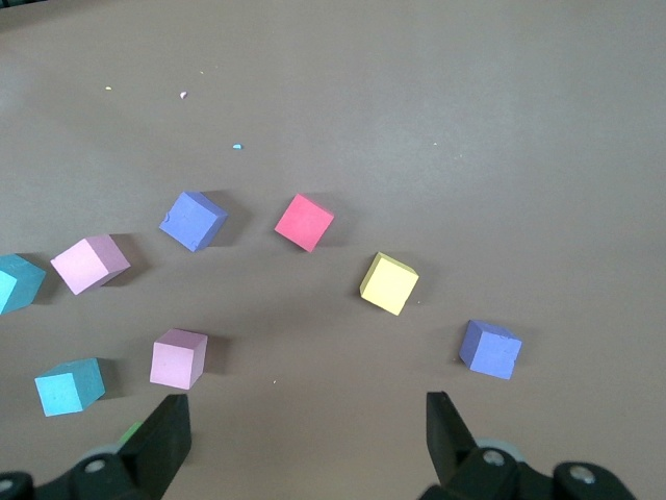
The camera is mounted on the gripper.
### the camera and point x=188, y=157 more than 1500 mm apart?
no

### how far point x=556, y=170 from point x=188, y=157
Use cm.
around 54.0 cm

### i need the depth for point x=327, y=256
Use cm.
around 61.1 cm

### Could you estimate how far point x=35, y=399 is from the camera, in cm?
around 65.7 cm

